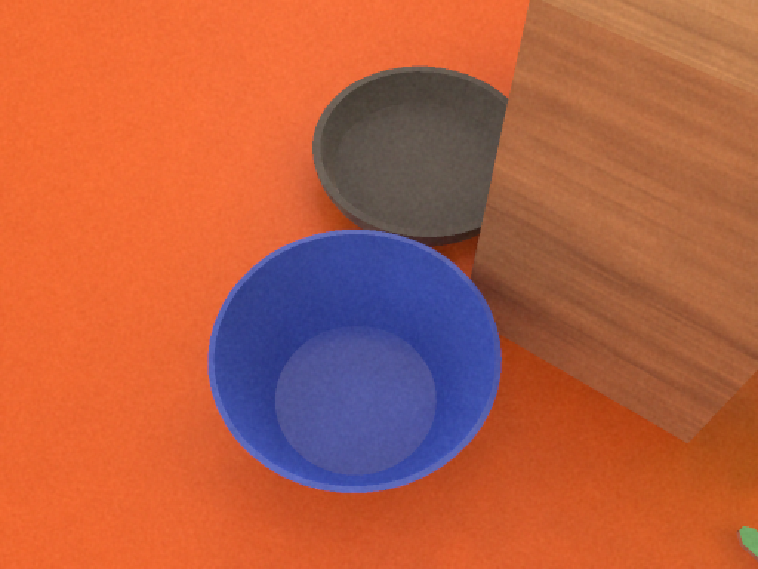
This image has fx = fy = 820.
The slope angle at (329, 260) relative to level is 69 deg.
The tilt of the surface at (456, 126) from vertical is 90 deg.
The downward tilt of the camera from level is 58 deg.
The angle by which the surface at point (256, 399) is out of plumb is 26 deg.
